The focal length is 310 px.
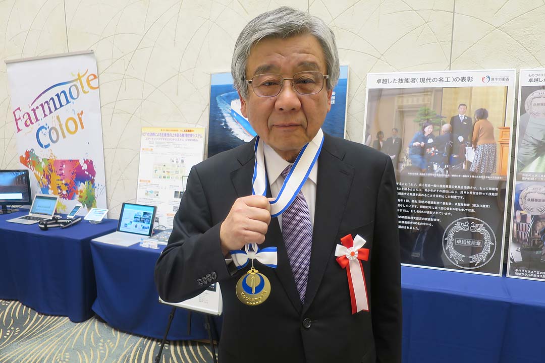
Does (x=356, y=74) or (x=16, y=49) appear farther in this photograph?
(x=16, y=49)

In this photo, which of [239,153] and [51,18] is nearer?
[239,153]

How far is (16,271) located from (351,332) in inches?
144

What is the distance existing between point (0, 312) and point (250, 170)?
12.0ft

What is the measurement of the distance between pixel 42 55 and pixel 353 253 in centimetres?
423

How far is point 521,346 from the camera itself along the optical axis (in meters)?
1.63

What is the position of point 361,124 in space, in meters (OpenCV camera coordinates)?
(0.70, -0.46, 2.44)

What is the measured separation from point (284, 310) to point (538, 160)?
1.99 metres

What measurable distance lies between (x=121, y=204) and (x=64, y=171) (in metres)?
0.91

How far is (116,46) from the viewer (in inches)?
125

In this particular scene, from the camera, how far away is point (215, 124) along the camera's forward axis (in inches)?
110

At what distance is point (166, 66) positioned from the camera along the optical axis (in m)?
3.00

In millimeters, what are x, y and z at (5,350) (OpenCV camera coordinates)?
(-2173, 1379, 2500)

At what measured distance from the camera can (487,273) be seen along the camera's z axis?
1960 mm

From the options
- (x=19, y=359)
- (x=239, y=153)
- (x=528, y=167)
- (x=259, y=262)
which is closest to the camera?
(x=259, y=262)

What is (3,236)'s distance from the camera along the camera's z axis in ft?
10.2

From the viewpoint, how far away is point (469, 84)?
6.68 feet

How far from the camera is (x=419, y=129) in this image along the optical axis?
212cm

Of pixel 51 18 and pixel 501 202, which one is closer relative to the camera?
pixel 501 202

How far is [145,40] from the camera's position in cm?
304

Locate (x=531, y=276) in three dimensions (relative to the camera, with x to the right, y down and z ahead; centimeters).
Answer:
(160, 58, 190)

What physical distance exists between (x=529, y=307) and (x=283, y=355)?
149 cm

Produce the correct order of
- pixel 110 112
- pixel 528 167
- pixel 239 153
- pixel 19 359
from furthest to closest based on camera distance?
pixel 110 112
pixel 19 359
pixel 528 167
pixel 239 153
